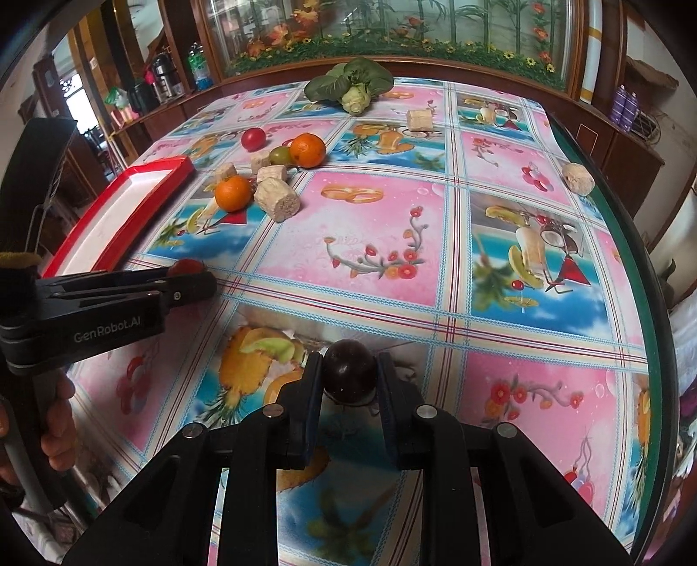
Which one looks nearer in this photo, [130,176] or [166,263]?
[166,263]

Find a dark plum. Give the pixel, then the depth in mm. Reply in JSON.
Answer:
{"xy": [350, 371], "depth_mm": 103}

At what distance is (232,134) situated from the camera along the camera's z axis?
34.5 cm

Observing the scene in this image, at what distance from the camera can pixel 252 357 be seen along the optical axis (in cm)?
14.3

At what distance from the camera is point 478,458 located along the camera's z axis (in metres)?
0.062

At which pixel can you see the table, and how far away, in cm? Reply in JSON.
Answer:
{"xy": [544, 183], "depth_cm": 21.0}

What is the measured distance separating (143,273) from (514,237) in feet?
0.890

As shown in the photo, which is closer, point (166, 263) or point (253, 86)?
point (166, 263)

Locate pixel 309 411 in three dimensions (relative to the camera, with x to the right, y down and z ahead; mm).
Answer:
(-12, 38, 78)

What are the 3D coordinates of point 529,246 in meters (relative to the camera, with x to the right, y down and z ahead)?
(0.139, -0.033, 0.166)

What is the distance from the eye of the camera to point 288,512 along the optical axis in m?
0.092

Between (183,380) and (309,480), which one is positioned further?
(183,380)

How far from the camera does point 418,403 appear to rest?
8.2 cm

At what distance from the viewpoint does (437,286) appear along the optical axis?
156mm

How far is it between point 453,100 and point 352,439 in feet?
1.526

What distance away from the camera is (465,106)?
32.0cm

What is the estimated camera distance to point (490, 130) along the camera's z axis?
0.930 ft

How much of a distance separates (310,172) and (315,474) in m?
0.243

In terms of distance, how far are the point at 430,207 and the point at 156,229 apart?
0.270 metres
